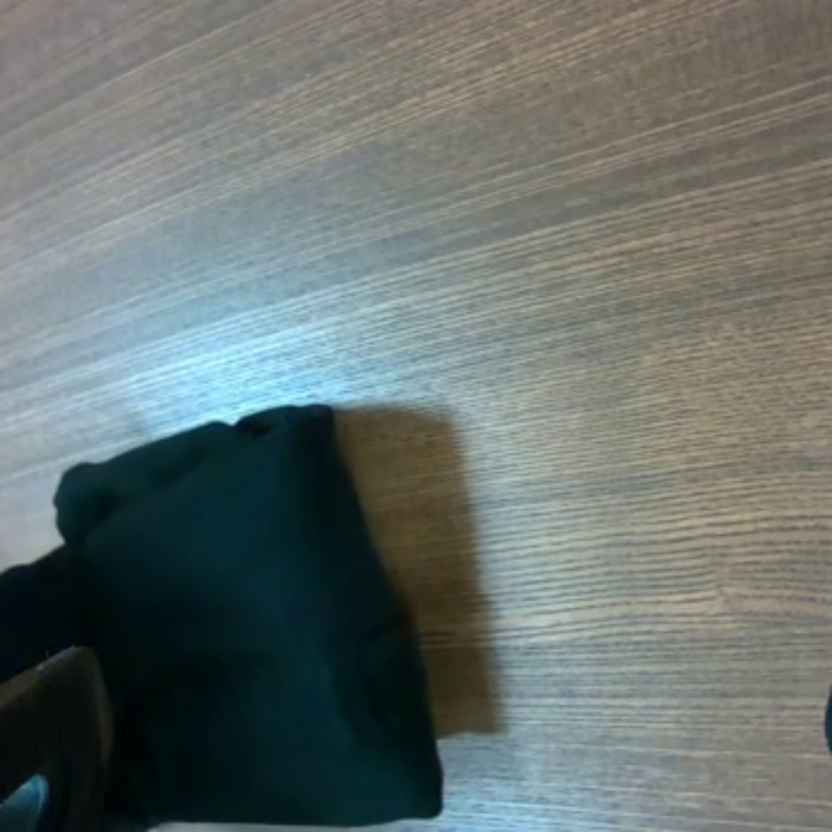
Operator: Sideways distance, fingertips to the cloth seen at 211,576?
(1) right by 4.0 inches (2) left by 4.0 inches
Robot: 2
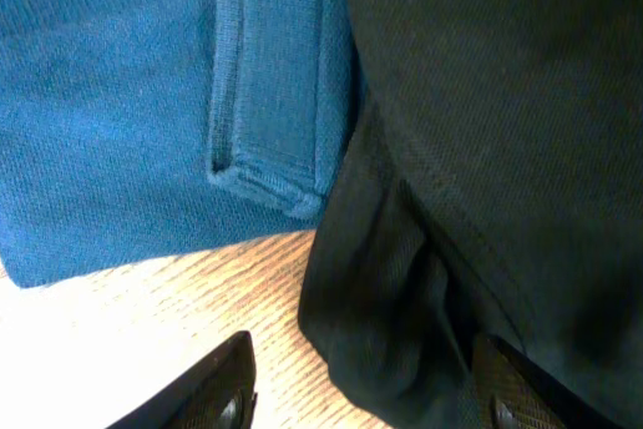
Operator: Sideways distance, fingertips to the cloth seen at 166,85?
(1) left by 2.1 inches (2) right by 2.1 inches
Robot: 1
